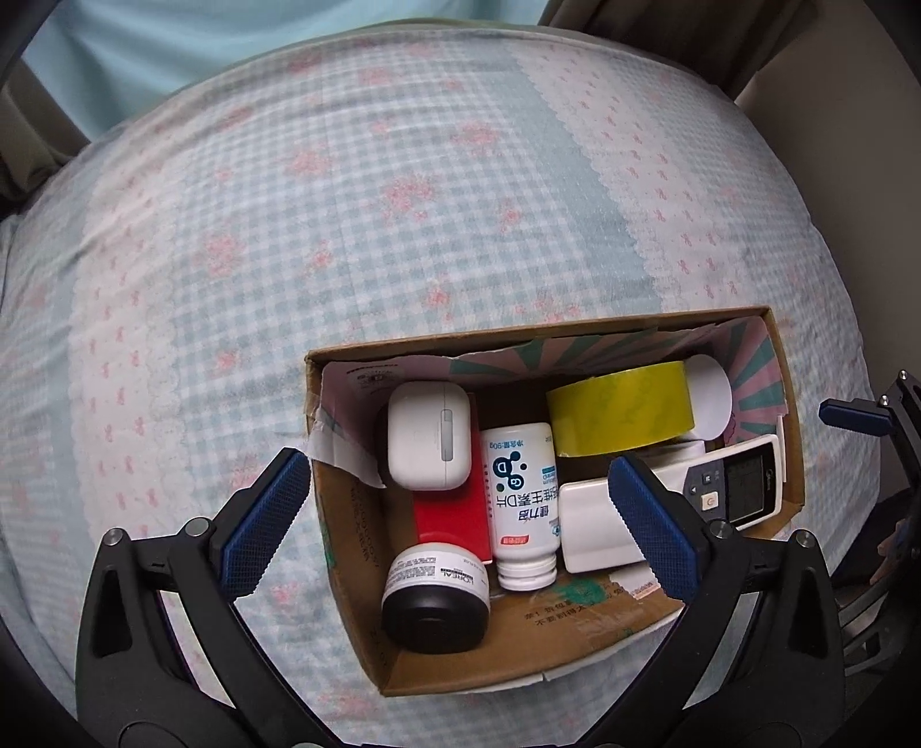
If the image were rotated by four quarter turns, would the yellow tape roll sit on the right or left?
Right.

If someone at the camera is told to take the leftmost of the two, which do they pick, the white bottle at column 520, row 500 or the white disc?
The white bottle.

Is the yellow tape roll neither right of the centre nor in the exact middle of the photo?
No.

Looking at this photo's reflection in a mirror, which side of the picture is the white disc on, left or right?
Left.

